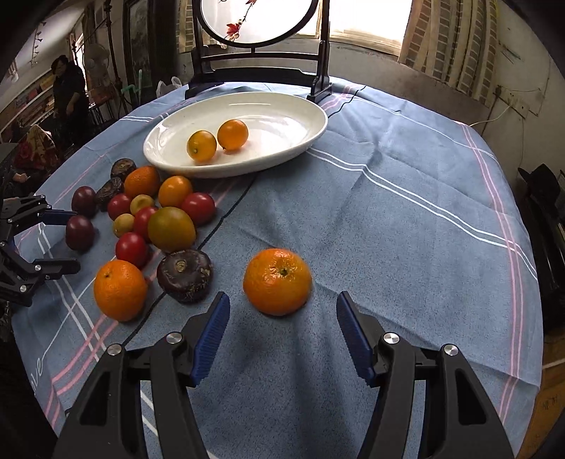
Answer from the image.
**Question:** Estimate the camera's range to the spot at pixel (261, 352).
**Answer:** Its depth is about 124 millimeters.

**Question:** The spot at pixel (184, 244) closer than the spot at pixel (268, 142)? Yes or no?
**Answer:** Yes

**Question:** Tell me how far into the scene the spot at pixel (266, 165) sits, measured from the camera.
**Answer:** Maybe 204 millimeters.

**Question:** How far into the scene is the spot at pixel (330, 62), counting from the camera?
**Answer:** Roughly 809 millimeters.

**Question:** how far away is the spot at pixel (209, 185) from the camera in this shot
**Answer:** Close to 218 millimeters.

